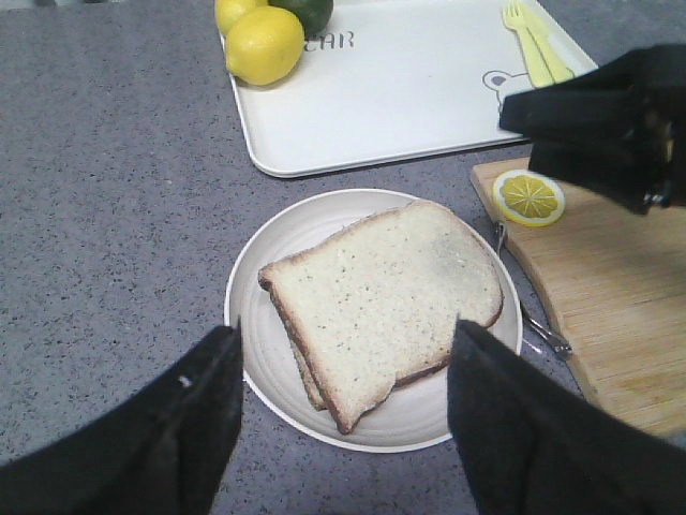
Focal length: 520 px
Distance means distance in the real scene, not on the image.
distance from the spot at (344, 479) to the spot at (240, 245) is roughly 18.4 cm
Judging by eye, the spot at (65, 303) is 36.7 cm from the camera.
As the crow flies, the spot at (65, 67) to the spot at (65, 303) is 27.6 cm.
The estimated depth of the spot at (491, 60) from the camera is 56.5 cm.
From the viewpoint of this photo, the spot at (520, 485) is 8.3 cm away.
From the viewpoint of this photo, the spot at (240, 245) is 40.6 cm away.
